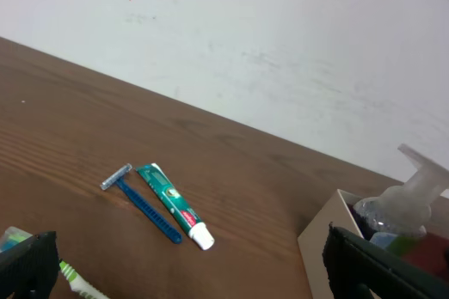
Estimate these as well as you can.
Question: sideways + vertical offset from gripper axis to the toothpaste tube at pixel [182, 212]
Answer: Left by 0.004 m / down by 0.138 m.

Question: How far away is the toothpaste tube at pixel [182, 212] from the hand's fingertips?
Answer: Roughly 0.228 m.

